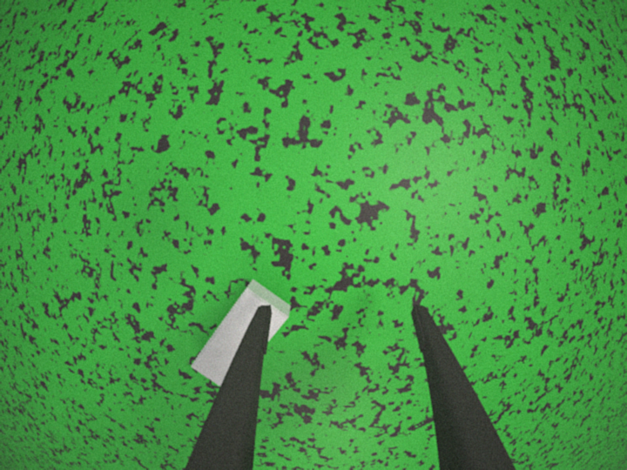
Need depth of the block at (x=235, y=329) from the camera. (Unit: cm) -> 12.3 centimeters
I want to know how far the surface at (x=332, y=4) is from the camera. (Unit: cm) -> 11.5 centimeters
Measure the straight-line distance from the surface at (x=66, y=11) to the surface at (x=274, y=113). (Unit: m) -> 0.167 meters
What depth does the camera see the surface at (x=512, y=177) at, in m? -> 0.128 meters
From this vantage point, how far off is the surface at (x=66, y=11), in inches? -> 4.3 inches
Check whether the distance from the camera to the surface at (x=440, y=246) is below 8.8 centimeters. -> No
